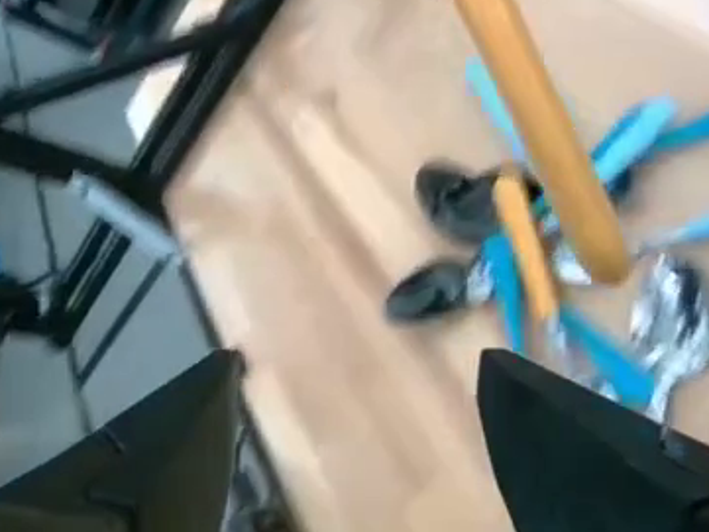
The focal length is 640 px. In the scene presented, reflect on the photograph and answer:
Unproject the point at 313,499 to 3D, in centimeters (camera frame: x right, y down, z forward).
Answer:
(-3.3, 18.2, 49.5)

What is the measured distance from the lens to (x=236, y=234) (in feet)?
2.055

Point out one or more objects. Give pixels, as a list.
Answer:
- handle [511,75]

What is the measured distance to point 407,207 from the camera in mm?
485

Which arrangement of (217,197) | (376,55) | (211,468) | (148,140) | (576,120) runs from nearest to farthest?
(211,468), (576,120), (376,55), (217,197), (148,140)

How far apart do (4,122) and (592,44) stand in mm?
570

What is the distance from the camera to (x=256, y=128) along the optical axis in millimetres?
638

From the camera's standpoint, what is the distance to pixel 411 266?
472 millimetres

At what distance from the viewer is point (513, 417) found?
0.095m

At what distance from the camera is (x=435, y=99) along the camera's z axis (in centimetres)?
48.7

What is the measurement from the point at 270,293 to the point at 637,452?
0.516 meters

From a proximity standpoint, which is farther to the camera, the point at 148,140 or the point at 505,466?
the point at 148,140

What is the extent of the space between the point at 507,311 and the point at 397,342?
0.093m

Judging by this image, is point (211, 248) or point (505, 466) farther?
point (211, 248)

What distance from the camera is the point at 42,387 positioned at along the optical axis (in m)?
2.875

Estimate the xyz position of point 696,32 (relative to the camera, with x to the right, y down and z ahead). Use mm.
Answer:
(188, -129, 370)

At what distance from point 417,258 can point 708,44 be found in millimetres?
215

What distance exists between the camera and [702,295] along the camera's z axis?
328 millimetres
